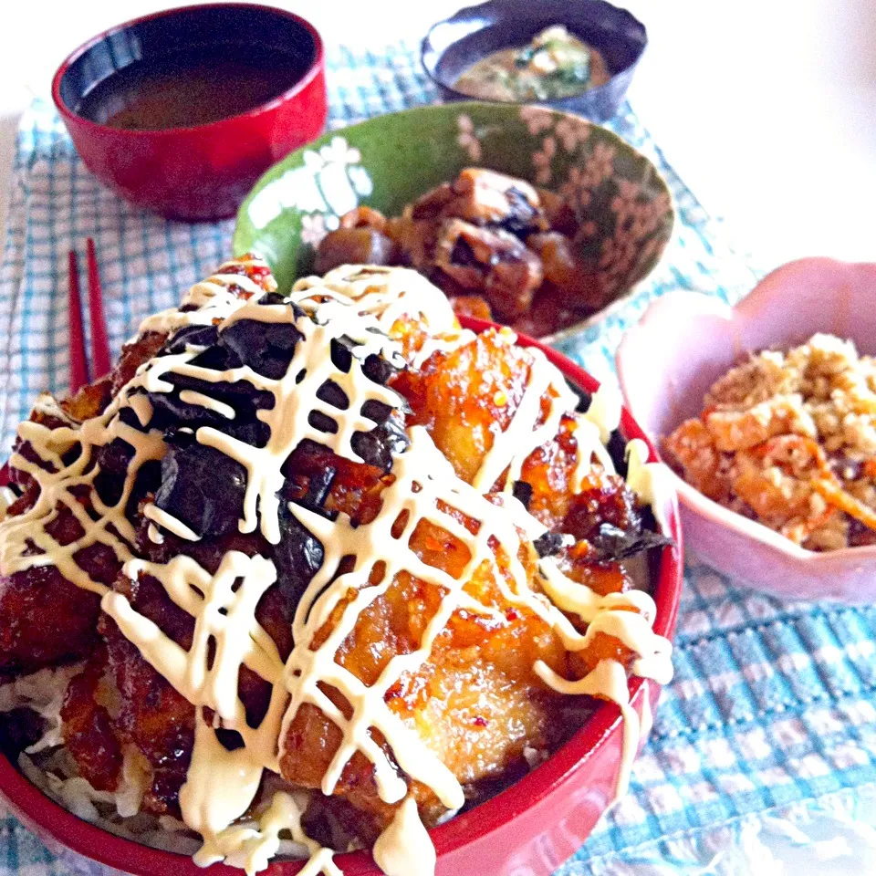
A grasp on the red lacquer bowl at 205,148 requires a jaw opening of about 9.9 cm.
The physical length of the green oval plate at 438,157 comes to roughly 15.5 cm.
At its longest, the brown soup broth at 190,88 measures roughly 9.4 cm.
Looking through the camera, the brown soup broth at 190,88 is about 53.6 cm away.
